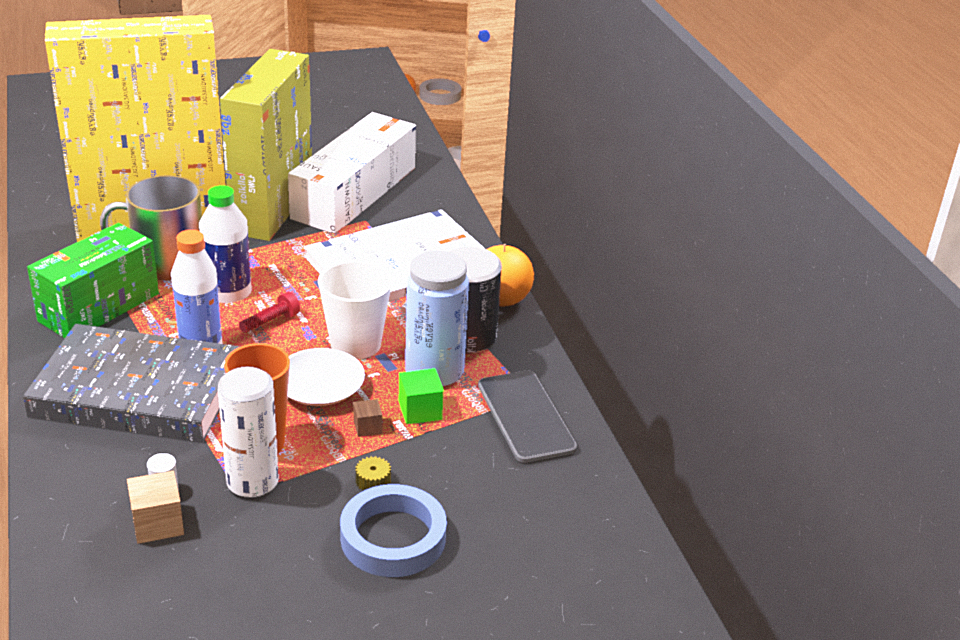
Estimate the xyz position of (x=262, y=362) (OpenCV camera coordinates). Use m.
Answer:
(-0.229, 0.045, 1.341)

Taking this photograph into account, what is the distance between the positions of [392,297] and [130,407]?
14.79 inches

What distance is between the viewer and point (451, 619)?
1185 millimetres

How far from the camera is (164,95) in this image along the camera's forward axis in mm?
1588

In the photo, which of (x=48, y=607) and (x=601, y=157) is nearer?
(x=48, y=607)

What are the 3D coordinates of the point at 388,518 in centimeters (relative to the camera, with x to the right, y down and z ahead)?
(-9.3, 20.1, 128.9)

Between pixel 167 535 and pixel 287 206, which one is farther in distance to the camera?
pixel 287 206

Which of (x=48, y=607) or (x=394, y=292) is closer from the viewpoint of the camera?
(x=48, y=607)

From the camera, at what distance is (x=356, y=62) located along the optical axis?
2.18 m

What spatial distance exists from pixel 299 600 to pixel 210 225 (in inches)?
20.60

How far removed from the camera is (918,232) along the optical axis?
3.46 meters

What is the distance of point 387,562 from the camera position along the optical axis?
1213 millimetres

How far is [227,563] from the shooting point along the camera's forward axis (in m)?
1.23

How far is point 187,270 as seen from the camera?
1.42 meters

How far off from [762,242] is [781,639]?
504 millimetres

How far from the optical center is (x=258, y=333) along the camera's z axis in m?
1.53

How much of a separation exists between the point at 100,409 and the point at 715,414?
0.80 meters
